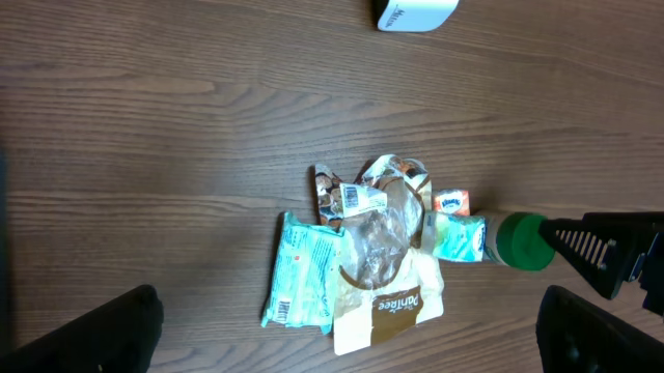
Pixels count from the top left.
- Which sits further from the lens, point x=501, y=85 or point x=98, y=121? Tell me briefly.
- Point x=501, y=85, by depth.
- Say whether point x=200, y=92 is located less than 20cm from the camera that shot this.
- nope
- Looking at this photo, what's the depth of point x=83, y=125? Tell me briefly.
- Roughly 32.6cm.
- please estimate depth for point x=140, y=128
Tell me briefly.
- Looks like 34.1cm.
- What's the camera's distance to point x=247, y=320? Tell me briefly.
- Roughly 36.9cm from the viewpoint.
- Find the distance between point x=83, y=125 and point x=98, y=121. Tell me briefly.
- approx 1.3cm
- what is distance of point x=70, y=185 to the camera
Tell me briefly.
- Estimated at 32.3cm.
